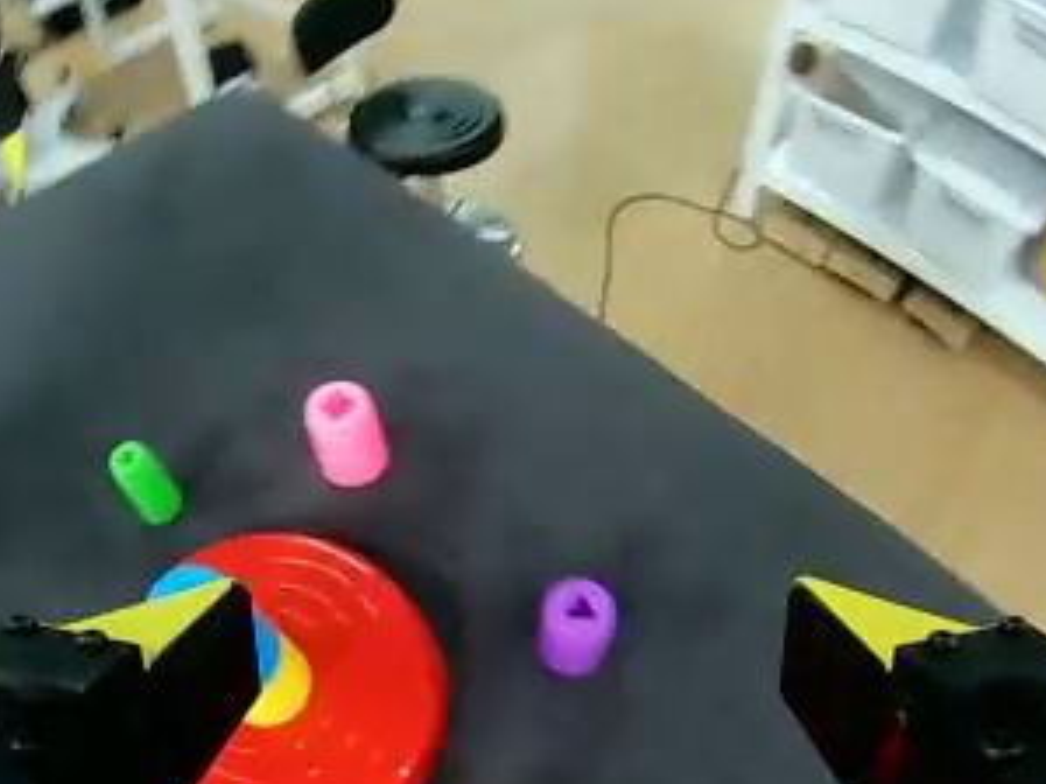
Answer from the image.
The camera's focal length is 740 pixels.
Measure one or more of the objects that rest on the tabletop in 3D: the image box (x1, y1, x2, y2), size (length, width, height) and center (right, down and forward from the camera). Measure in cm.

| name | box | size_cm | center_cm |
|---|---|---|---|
| purple cylinder | [539, 578, 619, 679] | [3.3, 3.2, 5.1] | [2.5, 11.9, 34.6] |
| green cylinder | [108, 441, 182, 525] | [3.6, 2.3, 5.3] | [-21.7, 6.0, 38.7] |
| pink cylinder | [304, 382, 388, 486] | [3.8, 3.4, 5.5] | [-9.7, 2.9, 41.2] |

